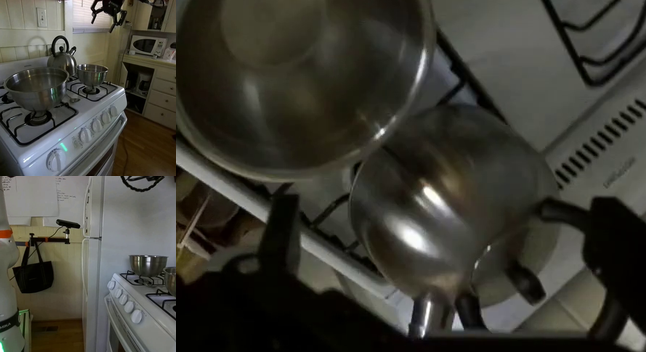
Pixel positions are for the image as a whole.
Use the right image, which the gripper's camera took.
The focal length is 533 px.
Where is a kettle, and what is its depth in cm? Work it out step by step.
Location: (445, 183)
Edge pixels: (374, 263), (548, 166)
Apparent size = sqrt((548 - 374)^2 + (263 - 166)^2) = 199 px
Physical size ≈ 17.9 cm
Distance = focal length * physical size / apparent size = 533 * 17.9 / 199 = 47.9 cm
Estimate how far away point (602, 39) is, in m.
0.58
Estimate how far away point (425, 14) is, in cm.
34.5
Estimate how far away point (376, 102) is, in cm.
38.9
